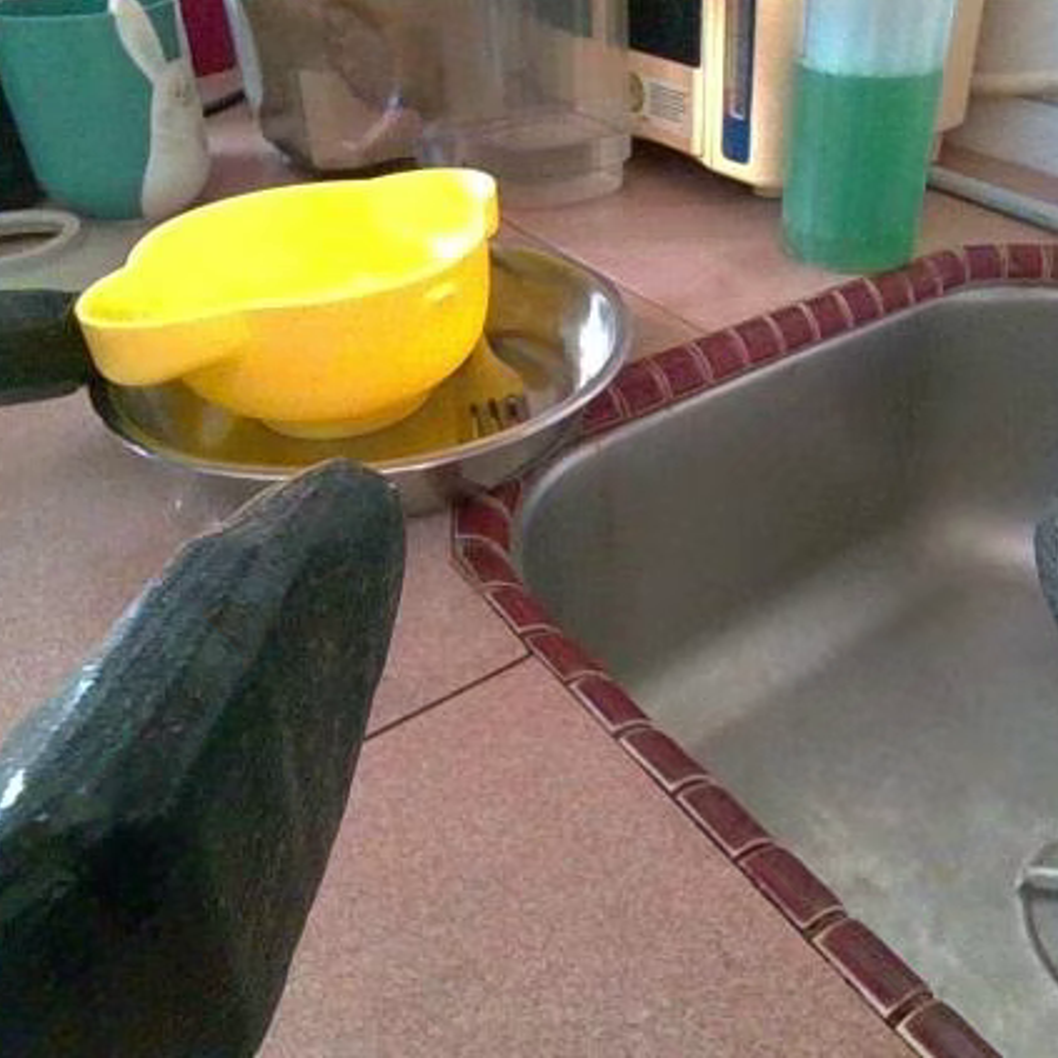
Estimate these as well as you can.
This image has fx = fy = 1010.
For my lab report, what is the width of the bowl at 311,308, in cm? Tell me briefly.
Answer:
A gripper closing on the bowl at 311,308 needs an opening of about 11.3 cm.
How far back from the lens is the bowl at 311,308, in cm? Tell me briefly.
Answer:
Seen from the camera, the bowl at 311,308 lies at a depth of 27.6 cm.
